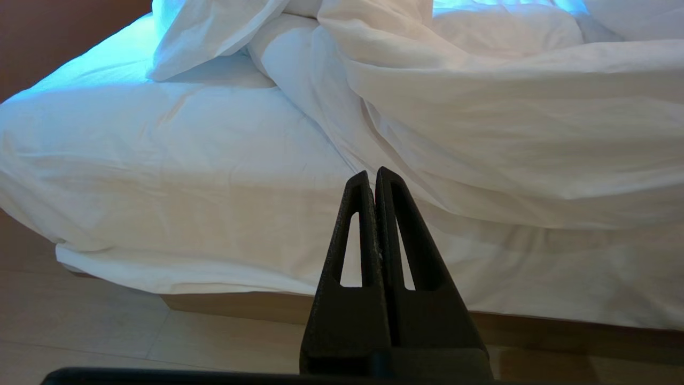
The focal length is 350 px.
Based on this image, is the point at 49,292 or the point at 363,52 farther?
the point at 49,292

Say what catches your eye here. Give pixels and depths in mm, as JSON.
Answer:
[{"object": "duvet", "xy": [507, 117], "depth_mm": 262}, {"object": "floor", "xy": [80, 332], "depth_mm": 898}]

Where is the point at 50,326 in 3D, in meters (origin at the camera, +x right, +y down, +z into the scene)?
(-0.769, 0.338, 0.916)

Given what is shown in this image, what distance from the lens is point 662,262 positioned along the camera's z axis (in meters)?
0.439

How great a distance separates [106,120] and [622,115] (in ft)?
2.114

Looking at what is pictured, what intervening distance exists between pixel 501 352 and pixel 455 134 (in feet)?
2.325

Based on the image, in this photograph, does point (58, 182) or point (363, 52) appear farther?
point (58, 182)

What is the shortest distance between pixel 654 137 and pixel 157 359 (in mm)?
988

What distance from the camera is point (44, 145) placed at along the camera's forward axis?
1.796 ft

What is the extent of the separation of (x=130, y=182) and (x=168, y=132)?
0.096 metres

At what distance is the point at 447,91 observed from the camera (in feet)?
0.877

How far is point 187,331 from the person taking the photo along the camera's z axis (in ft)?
2.885

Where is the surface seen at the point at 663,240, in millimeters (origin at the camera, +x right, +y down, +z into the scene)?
(392, 52, 423)

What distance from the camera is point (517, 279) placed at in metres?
0.502

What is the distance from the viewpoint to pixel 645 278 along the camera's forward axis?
455 mm

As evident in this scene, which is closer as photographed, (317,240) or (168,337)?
(317,240)

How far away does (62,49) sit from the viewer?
4.879 feet

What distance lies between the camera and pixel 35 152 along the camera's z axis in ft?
1.809
